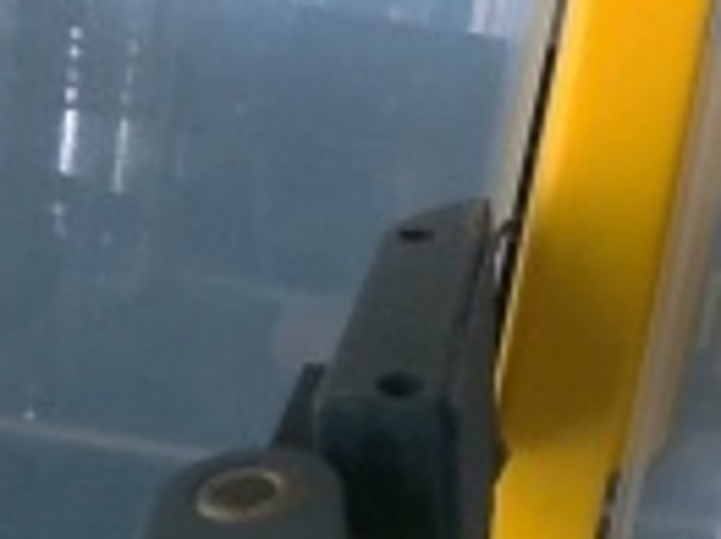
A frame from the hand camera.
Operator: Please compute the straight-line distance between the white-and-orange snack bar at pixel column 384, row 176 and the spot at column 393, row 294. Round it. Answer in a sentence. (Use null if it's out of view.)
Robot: null
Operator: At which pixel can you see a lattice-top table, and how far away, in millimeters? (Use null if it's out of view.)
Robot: null
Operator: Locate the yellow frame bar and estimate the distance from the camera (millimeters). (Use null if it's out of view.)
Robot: column 597, row 272, 105 mm
